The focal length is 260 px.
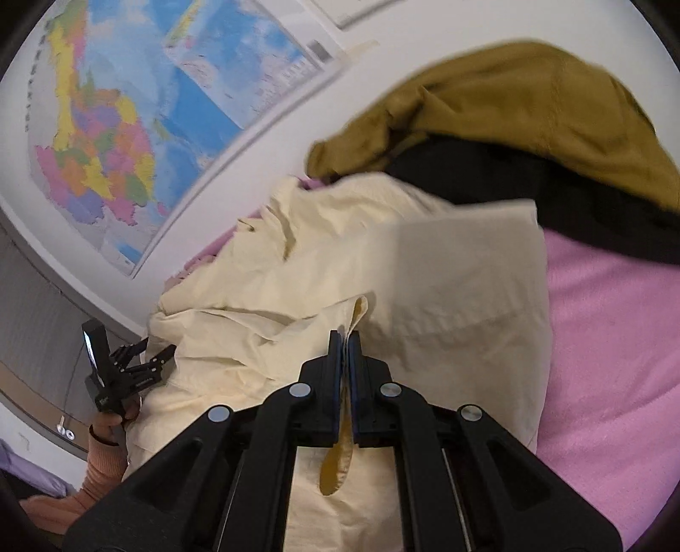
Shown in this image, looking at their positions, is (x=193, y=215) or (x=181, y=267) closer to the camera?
(x=193, y=215)

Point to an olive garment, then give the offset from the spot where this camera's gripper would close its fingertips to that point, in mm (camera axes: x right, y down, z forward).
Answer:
[510, 111], offset (94, -131, -28)

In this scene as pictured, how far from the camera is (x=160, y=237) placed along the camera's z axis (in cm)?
46.4

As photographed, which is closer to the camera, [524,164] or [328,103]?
[524,164]

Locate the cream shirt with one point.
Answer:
(425, 272)

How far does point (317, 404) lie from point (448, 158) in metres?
0.15

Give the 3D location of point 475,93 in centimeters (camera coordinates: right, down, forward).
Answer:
(8.3, -11.4, 11.4)

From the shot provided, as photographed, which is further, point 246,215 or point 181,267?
point 181,267

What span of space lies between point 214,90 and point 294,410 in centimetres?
33.6

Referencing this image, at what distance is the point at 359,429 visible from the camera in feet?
0.21

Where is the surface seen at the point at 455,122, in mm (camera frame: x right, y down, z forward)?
(72, -98, 131)

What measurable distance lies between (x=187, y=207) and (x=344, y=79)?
33.2 cm

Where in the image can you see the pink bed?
(616, 340)

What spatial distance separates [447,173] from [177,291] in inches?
16.53

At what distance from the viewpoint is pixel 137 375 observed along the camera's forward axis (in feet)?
0.82

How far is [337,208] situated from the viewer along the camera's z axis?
21.6cm

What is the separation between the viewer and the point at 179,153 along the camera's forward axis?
11.83 inches

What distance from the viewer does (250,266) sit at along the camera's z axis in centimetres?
31.3

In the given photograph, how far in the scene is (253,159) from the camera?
0.996 feet

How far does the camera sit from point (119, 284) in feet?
2.41
